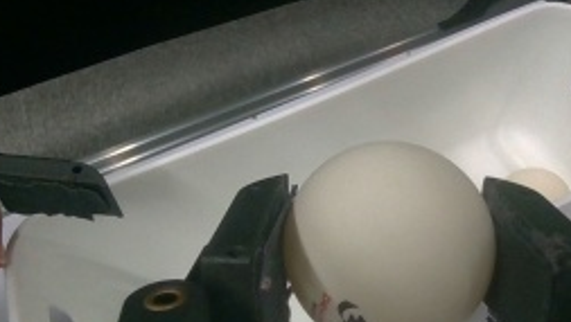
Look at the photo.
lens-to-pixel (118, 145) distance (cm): 128.8
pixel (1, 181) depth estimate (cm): 16.8
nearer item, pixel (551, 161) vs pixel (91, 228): pixel (91, 228)
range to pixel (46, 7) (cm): 115.0
